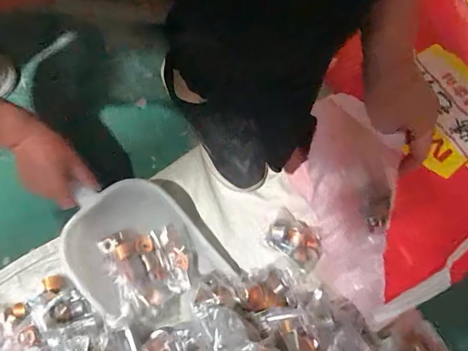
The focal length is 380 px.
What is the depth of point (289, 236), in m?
0.578
